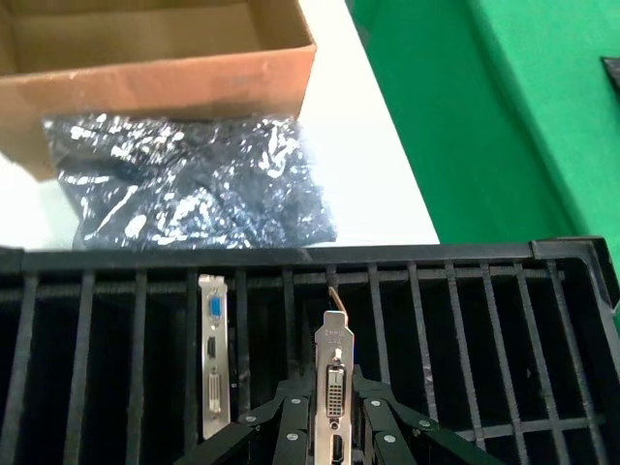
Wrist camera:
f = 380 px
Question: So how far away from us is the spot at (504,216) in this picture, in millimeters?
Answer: approx. 751 millimeters

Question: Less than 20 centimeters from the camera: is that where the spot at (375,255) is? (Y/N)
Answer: N

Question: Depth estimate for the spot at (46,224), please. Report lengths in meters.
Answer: approx. 0.418 meters

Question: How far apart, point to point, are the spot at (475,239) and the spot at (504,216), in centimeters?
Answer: approx. 10.0 centimeters

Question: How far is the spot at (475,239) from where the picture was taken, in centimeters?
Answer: approx. 83.7 centimeters

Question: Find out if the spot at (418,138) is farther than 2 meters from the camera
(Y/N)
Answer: N

